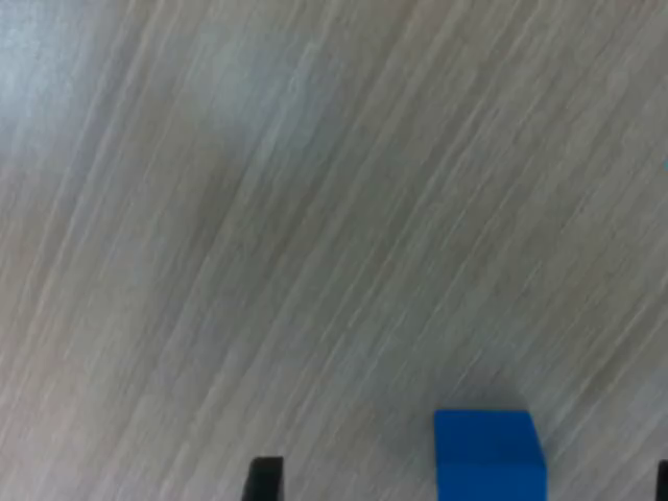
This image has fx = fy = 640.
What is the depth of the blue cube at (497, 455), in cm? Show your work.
Physical span: about 2.5 cm
Opposite edges: (436, 455), (543, 455)
Span in the image = 543 - 436 = 107 px
Distance from the camera = focal length * physical span / span in the image = 640 * 2.5 / 107 = 15.0 cm
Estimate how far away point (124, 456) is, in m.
0.19
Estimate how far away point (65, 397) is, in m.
0.19
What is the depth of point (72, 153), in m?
0.17
